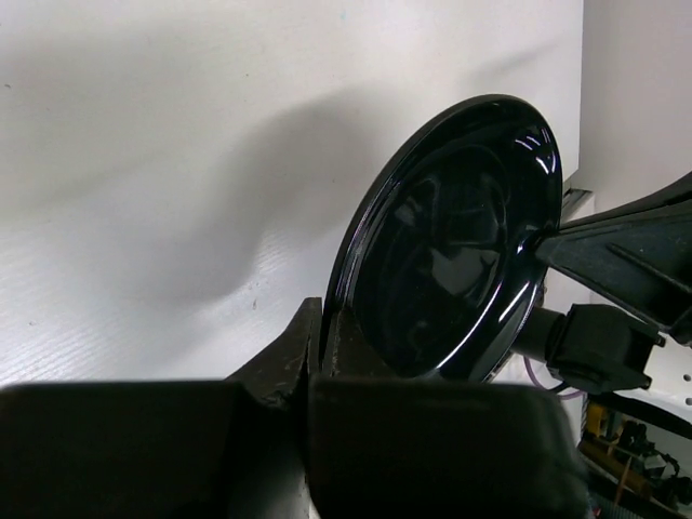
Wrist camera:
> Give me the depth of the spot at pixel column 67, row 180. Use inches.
7.4 inches
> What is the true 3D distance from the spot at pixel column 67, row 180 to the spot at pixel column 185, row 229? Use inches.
2.3 inches
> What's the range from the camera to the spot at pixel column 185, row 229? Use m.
0.230 metres
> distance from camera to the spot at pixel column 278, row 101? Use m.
0.254 metres
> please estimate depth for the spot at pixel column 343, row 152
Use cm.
29.8 centimetres
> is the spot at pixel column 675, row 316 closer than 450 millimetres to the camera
Yes
